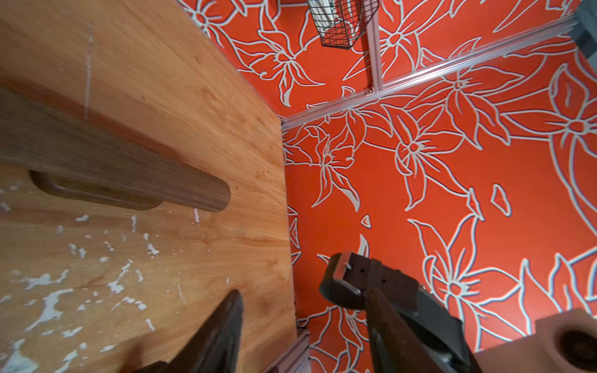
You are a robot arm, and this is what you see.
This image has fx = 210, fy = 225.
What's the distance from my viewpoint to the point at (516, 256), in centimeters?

About 53.0 cm

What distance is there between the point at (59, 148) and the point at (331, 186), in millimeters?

About 696 mm

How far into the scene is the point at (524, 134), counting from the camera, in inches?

About 23.4 in

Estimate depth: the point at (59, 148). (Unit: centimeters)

About 17.2 cm

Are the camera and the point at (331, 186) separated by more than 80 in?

No

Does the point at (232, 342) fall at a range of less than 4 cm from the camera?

No

